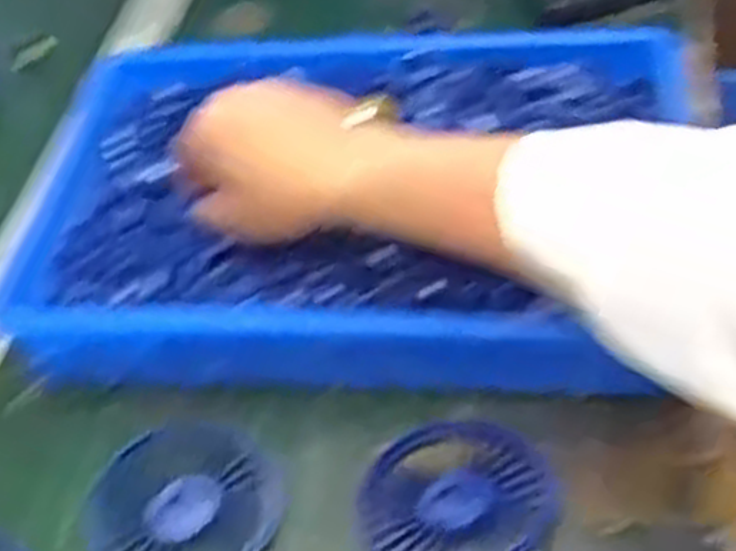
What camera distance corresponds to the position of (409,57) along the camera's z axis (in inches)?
26.99

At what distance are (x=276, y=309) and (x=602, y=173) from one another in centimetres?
18.5

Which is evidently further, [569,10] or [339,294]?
[569,10]

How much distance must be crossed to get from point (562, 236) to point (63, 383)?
0.29 metres

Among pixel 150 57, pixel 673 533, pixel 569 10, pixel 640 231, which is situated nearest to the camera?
pixel 640 231

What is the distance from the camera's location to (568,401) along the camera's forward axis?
0.57m

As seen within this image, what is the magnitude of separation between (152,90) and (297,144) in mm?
194

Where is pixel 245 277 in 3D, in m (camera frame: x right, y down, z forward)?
(-0.065, 0.001, 0.595)

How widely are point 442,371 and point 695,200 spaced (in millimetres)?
176

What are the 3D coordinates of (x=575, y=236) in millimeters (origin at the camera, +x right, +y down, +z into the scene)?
(82, -16, 453)

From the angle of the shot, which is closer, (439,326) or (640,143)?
(640,143)

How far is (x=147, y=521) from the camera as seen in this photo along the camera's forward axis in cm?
54.6

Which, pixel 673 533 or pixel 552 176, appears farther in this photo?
pixel 673 533

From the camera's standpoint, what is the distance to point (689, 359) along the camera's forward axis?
43.4cm

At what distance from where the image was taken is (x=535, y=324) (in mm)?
530

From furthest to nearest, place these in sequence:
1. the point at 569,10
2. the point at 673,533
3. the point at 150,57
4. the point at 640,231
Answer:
the point at 569,10
the point at 150,57
the point at 673,533
the point at 640,231

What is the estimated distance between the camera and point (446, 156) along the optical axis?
0.52 meters

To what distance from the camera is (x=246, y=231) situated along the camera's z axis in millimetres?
591

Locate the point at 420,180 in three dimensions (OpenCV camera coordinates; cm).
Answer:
(2.4, -4.4, 51.9)

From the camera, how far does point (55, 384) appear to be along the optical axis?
60.7 centimetres

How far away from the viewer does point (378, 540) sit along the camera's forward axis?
0.52 m

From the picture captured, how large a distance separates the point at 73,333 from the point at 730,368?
12.55 inches

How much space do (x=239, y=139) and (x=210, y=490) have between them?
0.17 meters
